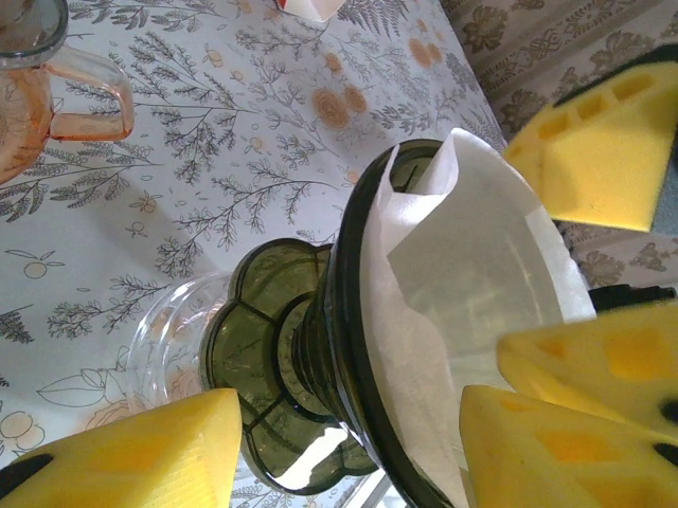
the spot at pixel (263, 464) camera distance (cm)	12
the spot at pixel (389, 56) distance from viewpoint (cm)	46
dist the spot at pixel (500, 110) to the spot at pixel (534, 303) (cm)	60
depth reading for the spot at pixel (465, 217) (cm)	14
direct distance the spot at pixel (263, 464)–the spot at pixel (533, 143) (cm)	13
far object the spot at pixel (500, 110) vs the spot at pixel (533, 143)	spot at pixel (500, 110)
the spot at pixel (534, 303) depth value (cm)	14
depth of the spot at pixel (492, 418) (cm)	7
